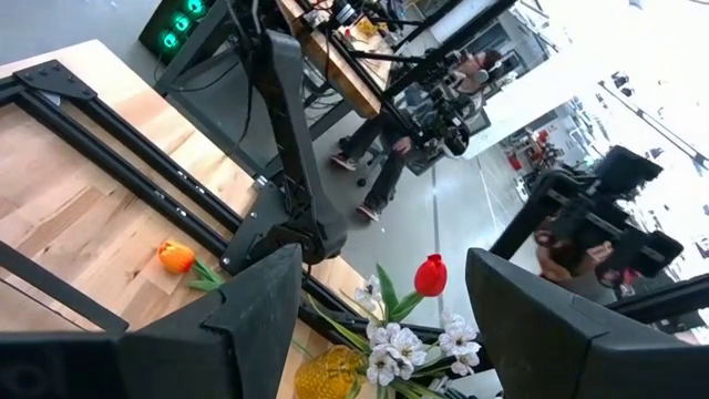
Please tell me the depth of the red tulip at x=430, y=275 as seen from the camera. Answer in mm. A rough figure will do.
Judging by eye, the red tulip at x=430, y=275 is 351 mm from the camera.
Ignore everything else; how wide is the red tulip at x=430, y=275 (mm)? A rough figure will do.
The span of the red tulip at x=430, y=275 from edge to edge is 31 mm.
